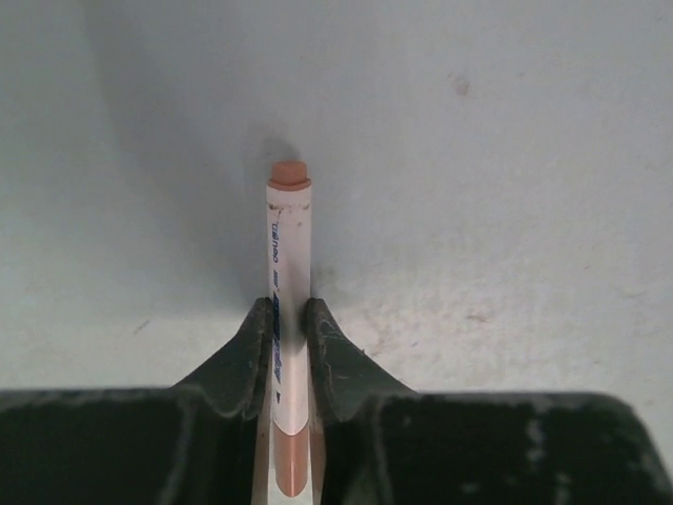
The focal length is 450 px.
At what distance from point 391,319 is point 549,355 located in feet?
0.202

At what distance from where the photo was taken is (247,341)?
4.11 inches

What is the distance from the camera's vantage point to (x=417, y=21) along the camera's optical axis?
0.406ft

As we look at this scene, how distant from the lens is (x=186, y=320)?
0.482 ft

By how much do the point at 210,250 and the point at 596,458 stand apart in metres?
0.122

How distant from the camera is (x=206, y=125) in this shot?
0.126m

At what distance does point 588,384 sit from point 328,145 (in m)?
0.134

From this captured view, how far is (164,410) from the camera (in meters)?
0.033

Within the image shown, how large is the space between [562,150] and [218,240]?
10.9 cm

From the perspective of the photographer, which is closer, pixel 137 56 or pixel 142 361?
pixel 137 56

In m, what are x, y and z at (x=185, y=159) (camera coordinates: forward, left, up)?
(0.128, 0.044, 0.027)

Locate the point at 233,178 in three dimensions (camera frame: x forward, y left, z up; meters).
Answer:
(0.132, 0.031, 0.022)

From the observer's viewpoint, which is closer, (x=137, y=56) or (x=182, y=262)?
(x=137, y=56)

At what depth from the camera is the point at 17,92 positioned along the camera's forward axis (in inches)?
4.57

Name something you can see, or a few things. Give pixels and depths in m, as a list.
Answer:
- marker (290,242): 0.134 m
- desk (536,158): 0.142 m

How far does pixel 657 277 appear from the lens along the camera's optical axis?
0.536ft

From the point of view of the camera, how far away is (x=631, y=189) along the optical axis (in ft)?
0.492

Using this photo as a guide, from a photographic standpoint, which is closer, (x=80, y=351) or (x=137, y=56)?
(x=137, y=56)
